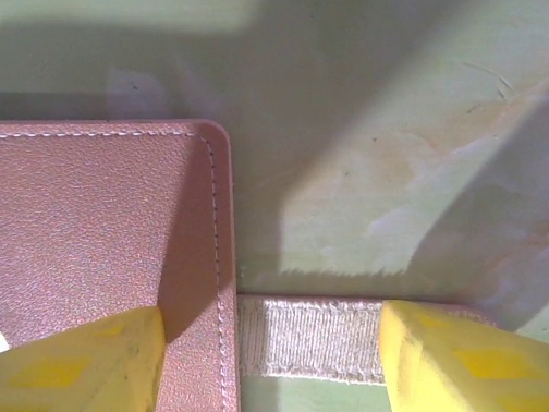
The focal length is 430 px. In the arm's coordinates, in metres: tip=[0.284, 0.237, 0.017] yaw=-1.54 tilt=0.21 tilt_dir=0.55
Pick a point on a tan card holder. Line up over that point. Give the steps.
Tan card holder: pixel (84, 220)
Where the gripper would land: (273, 310)
Error right in the image: about -0.039 m
Error up in the image: about 0.024 m
Image right, in the arm's axes = (cos(yaw), sin(yaw)) = (cos(-1.54), sin(-1.54)) = (0.031, -1.000)
Image up, in the arm's axes = (-sin(yaw), cos(yaw)) = (1.000, 0.031)
Move = error right * image right + error up * image up = -0.039 * (0.031, -1.000) + 0.024 * (1.000, 0.031) = (0.023, 0.040) m
Goal = tip + move = (0.284, 0.237) + (0.023, 0.040) = (0.307, 0.277) m
Distance to move = sqrt(0.023^2 + 0.040^2) = 0.046 m
Lined up to begin with (within 0.02 m)? 0.046 >= 0.02, so no
